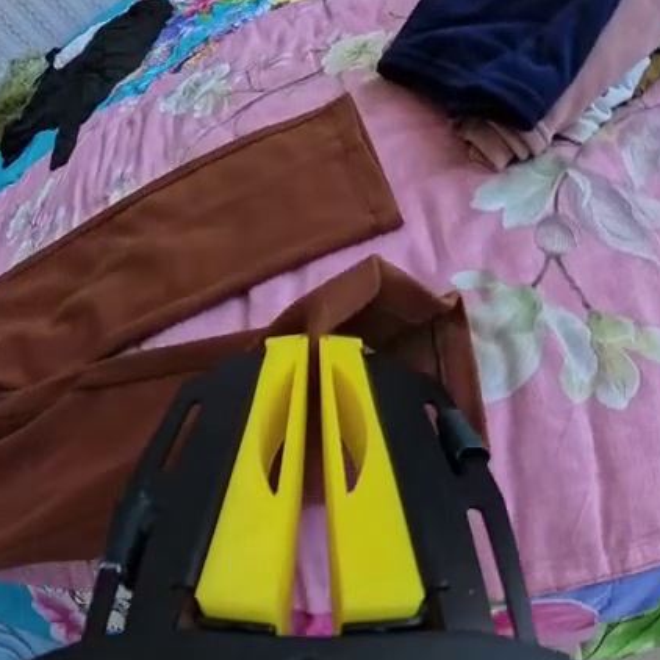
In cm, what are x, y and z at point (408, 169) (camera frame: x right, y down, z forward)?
(8.2, -16.4, 43.0)

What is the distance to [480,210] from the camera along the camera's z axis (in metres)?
0.37

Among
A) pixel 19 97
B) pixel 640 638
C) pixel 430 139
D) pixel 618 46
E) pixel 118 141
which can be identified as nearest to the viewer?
pixel 640 638

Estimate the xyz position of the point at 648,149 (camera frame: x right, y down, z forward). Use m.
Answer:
(0.300, -0.170, 0.330)

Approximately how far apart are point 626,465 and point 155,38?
1.32 m

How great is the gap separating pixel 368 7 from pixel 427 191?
454mm

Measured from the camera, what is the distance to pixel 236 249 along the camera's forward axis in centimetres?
45.2

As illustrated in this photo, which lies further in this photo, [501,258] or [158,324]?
[158,324]

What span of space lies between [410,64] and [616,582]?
1.700ft

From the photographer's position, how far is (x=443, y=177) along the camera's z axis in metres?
0.41

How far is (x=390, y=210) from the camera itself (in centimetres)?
40.7

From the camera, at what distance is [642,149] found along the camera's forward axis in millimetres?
333

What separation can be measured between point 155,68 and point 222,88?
15.59 inches

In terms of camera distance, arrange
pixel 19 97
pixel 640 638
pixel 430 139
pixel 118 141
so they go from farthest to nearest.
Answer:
pixel 19 97 → pixel 118 141 → pixel 430 139 → pixel 640 638

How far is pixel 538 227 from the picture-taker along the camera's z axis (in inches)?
13.45

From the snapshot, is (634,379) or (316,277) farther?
(316,277)

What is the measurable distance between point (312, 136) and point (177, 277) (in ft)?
0.75

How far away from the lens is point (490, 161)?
38.6 cm

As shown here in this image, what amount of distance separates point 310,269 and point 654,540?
1.177ft

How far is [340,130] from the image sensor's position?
0.48 m

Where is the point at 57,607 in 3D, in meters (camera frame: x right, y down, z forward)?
(-0.342, 0.351, 0.420)

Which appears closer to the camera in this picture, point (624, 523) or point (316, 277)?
point (624, 523)

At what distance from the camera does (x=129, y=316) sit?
17.86 inches
